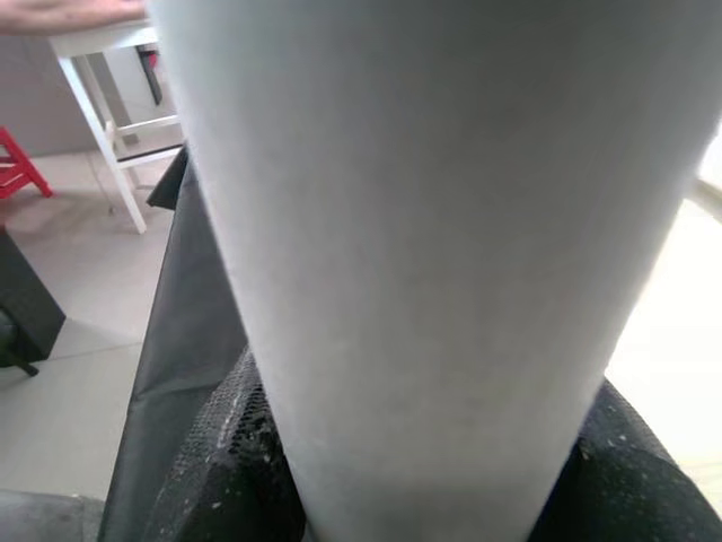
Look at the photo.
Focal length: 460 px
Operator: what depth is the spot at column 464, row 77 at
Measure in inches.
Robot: I'd say 1.7 inches.
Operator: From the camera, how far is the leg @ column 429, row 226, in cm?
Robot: 4.7 centimeters from the camera.
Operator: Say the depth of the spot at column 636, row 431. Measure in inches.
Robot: 2.5 inches or so.
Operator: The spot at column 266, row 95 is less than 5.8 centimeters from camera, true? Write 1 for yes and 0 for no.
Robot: 1
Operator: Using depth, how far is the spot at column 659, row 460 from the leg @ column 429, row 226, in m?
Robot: 0.045 meters or so.
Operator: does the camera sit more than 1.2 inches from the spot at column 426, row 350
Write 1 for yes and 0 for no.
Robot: 1
